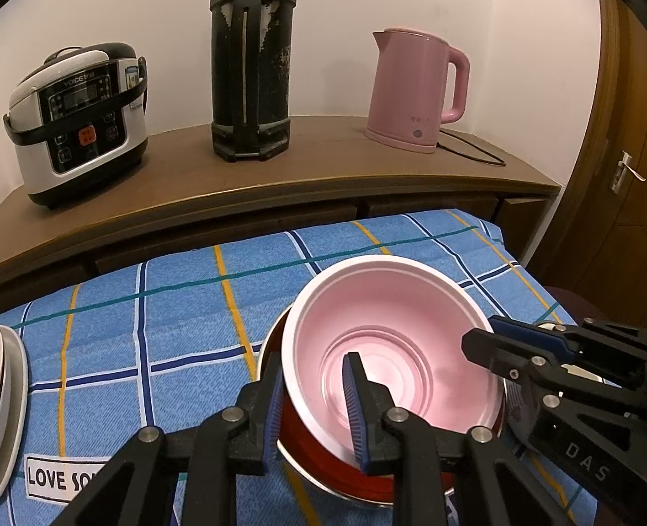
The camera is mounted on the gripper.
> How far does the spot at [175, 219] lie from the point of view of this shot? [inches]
10.2
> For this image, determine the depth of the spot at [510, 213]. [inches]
20.1
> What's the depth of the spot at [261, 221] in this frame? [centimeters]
31.0
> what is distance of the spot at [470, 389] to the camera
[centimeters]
12.9
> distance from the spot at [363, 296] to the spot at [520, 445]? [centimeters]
16.3
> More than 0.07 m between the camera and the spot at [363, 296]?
yes
